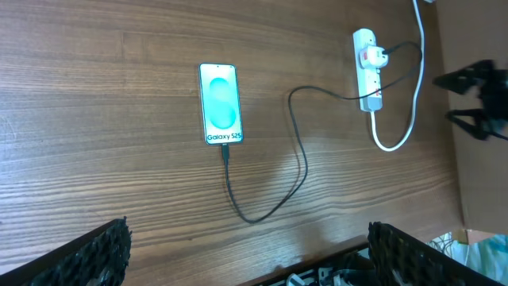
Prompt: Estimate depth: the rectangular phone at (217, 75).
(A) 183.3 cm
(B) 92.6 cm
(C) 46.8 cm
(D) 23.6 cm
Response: C

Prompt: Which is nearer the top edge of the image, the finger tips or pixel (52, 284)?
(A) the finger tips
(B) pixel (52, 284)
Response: A

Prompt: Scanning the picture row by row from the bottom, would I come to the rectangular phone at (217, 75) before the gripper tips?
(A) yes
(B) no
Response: B

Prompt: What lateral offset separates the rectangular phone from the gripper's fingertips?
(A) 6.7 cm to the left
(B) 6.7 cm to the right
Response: A

